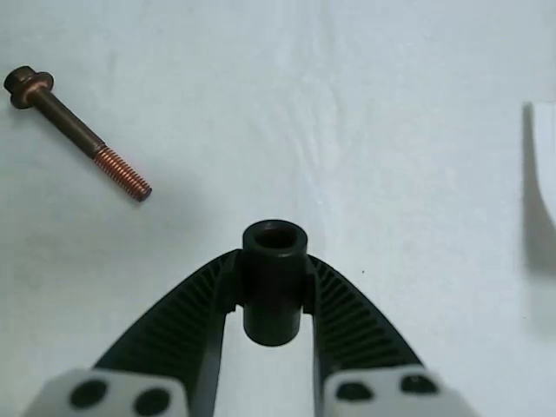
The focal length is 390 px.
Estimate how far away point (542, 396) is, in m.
0.199
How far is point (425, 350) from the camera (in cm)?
19.4
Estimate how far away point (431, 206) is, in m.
0.197
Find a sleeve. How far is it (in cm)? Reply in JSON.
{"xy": [275, 295], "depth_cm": 11.9}
